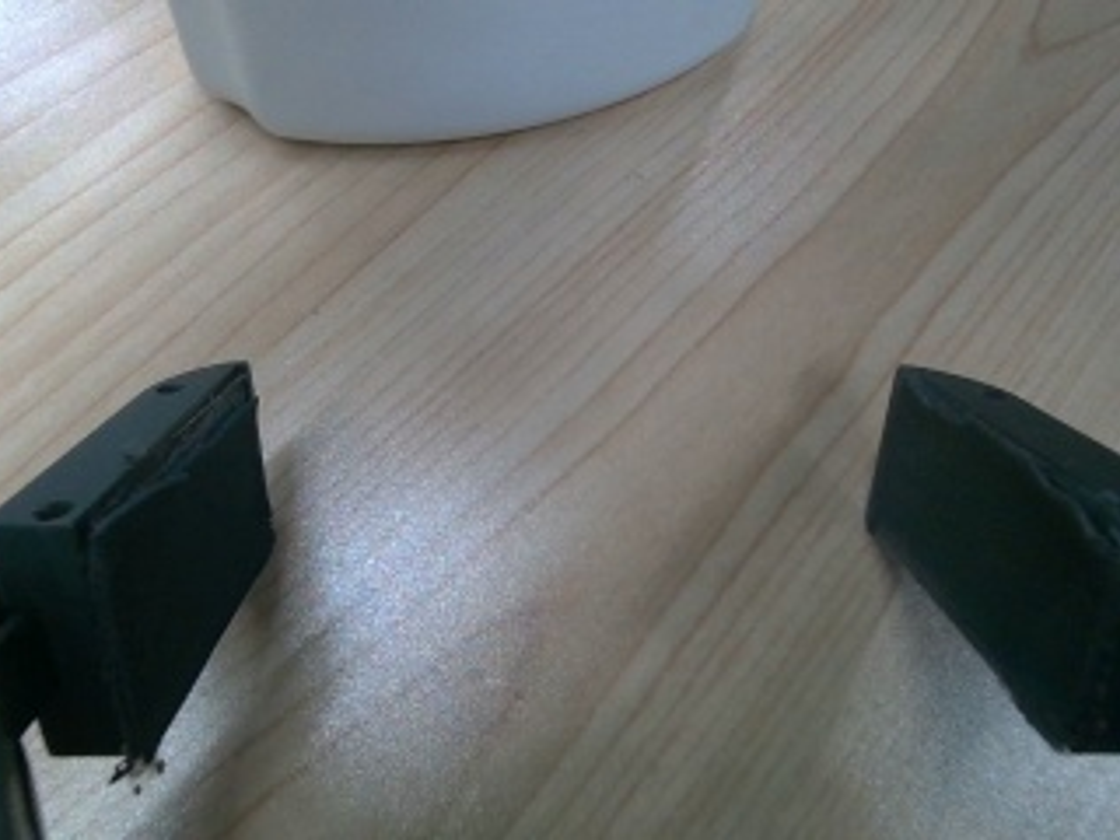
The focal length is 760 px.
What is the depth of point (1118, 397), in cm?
11.2
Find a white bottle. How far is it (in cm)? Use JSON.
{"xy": [348, 71], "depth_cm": 12.2}
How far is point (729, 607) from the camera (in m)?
0.098
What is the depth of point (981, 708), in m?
0.094
